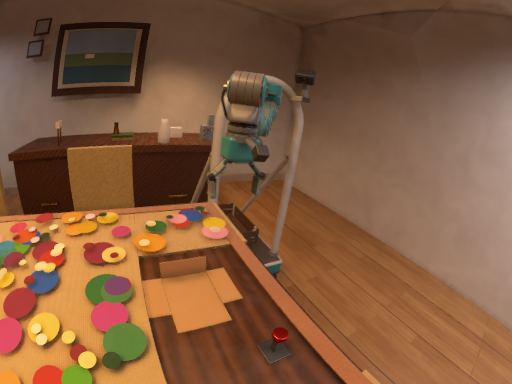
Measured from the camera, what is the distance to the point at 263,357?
41.9 cm

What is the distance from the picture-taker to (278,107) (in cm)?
384.8

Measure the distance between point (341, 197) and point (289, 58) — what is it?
2559 mm

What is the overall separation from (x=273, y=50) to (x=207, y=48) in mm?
1156

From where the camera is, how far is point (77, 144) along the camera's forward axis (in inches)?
66.62

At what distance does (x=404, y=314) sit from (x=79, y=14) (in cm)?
497.0

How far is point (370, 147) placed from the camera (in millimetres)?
2661

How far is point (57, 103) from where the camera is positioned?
2114 millimetres

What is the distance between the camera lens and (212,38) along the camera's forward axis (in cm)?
283.9

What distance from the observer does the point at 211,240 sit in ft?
2.677

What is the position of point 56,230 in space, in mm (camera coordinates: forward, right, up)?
(644, -778, -150)

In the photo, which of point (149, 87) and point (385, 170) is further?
point (149, 87)

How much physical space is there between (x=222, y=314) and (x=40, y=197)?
2260mm

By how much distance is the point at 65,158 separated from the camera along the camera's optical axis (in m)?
1.567

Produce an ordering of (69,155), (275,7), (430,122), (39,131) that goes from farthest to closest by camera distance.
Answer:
(275,7) → (39,131) → (430,122) → (69,155)

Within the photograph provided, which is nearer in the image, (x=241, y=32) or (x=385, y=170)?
(x=385, y=170)

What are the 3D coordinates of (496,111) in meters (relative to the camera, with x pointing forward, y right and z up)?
(1.208, 2.296, 0.768)

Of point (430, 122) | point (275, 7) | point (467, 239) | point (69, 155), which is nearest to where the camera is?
point (69, 155)

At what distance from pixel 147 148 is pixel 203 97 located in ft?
5.302

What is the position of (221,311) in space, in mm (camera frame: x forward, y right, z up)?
(528, -89, -307)

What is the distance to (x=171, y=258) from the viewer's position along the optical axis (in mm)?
697

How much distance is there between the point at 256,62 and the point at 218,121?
2.836 meters

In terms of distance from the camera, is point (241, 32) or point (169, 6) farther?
point (241, 32)
